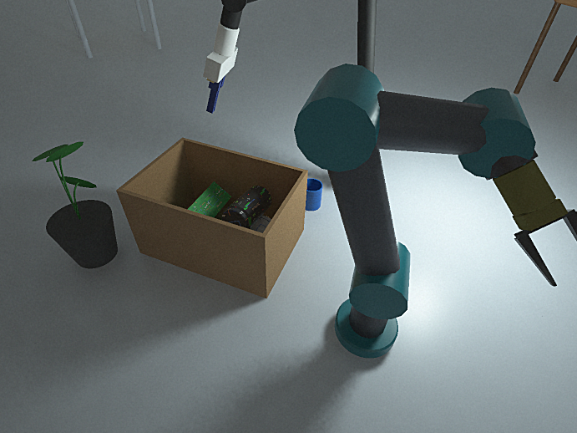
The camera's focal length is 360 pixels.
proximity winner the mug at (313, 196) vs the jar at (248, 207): The jar.
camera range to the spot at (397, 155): 137.7 centimetres.
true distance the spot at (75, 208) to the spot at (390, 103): 77.2 centimetres.
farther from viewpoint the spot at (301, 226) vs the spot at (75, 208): The spot at (301, 226).
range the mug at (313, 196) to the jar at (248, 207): 26.1 centimetres.
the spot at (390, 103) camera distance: 48.2 centimetres.
